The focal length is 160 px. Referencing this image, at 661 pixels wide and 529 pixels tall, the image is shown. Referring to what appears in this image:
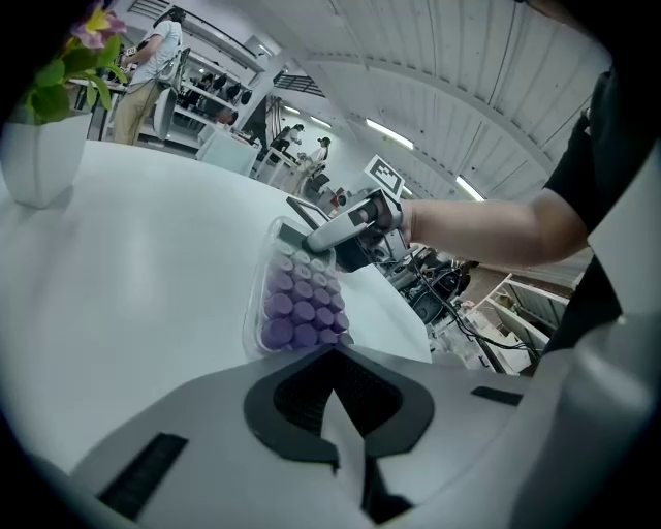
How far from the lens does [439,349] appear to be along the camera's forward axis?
1.705m

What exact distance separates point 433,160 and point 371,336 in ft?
13.558

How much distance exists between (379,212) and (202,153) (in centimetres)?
219.0

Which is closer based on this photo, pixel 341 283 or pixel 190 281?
pixel 190 281

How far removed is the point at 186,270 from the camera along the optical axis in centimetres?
10.2

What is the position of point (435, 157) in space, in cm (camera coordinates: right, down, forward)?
(229.9, -234.6, 259.1)

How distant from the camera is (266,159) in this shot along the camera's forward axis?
276.2cm

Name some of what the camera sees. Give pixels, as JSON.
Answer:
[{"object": "calculator", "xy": [297, 305]}]

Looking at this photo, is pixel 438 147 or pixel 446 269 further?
pixel 438 147

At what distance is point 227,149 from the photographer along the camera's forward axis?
4.643 ft

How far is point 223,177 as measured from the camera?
25.2 cm

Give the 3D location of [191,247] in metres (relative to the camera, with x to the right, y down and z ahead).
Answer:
(-0.129, -0.017, 0.119)

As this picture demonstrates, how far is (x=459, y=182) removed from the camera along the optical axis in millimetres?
2080

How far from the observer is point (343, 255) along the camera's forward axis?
0.803 feet

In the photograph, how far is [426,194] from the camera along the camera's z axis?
13.699 feet

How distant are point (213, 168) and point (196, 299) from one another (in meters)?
0.301

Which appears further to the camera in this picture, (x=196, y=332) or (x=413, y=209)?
(x=413, y=209)

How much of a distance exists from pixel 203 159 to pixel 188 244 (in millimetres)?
2115
